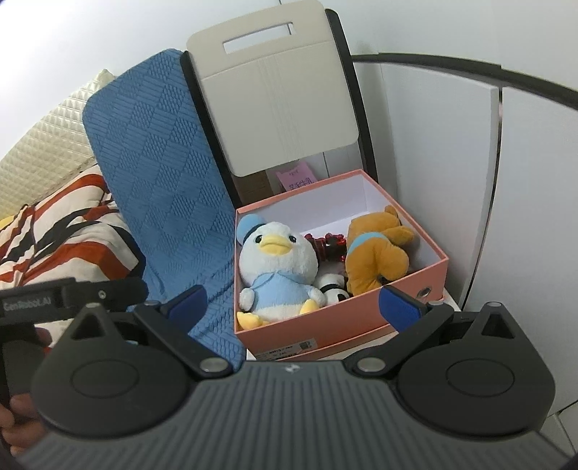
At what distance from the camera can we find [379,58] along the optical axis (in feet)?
1.678

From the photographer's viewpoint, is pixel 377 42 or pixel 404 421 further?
pixel 377 42

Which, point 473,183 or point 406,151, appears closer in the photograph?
point 473,183

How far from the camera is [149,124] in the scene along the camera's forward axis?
57.4 centimetres

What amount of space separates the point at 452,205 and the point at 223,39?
1.913ft

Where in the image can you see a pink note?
(297, 181)

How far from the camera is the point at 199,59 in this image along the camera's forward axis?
18.30 inches

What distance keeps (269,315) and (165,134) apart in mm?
531

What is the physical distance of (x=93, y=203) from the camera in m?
0.760

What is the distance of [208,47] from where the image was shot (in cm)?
45.8

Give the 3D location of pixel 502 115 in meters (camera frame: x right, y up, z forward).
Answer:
(0.267, 0.145, 0.243)

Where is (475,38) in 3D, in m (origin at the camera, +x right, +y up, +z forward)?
(0.254, 0.266, 0.236)

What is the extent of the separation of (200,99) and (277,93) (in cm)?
16.9

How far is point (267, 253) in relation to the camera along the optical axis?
1.190 ft

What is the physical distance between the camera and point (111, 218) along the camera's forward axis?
750 mm

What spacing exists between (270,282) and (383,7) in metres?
0.572

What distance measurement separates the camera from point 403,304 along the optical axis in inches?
4.02

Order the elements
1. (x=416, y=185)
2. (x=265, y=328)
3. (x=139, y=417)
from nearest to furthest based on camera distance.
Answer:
(x=139, y=417)
(x=265, y=328)
(x=416, y=185)

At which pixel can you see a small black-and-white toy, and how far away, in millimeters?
[333,291], 359 millimeters
